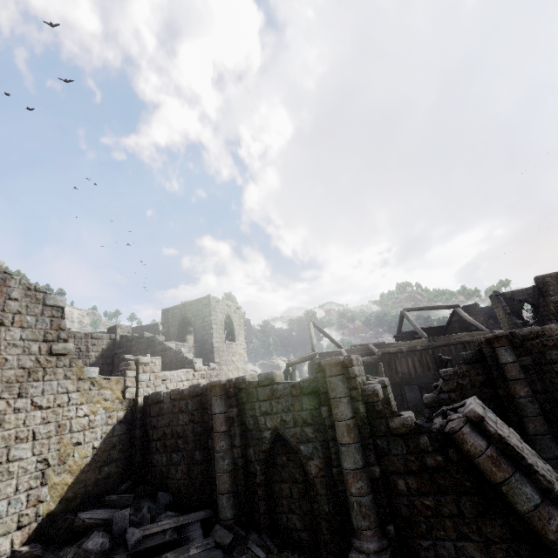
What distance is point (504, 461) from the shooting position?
6.51 metres

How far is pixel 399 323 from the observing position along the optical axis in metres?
28.7

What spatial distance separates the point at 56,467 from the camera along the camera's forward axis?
9.70 meters

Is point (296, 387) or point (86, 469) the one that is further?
point (86, 469)

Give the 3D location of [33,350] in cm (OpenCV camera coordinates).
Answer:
(-891, 258, 1013)

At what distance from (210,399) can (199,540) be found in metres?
4.04

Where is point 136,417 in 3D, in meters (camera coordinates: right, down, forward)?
(-6.35, 6.16, 12.43)

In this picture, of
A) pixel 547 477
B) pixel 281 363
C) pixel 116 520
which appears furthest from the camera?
pixel 281 363

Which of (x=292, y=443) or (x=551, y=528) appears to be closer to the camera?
(x=551, y=528)

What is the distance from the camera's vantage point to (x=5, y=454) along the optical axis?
28.6ft

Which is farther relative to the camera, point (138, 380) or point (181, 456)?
point (138, 380)

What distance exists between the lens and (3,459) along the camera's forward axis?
8648 mm

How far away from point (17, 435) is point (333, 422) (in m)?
10.2

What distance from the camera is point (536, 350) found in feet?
35.2

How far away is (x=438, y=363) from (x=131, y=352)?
2360 cm

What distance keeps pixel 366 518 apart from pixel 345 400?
2849 mm

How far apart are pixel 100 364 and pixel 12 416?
12935 mm

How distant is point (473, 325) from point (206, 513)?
23.9m

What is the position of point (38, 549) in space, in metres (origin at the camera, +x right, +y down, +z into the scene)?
(-7.24, 8.16, 8.41)

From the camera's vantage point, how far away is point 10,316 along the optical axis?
9852 millimetres

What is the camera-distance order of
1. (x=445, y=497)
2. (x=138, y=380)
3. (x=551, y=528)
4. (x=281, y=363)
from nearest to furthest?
(x=551, y=528), (x=445, y=497), (x=138, y=380), (x=281, y=363)

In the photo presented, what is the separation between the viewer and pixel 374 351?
20578mm

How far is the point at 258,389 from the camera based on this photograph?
405 inches
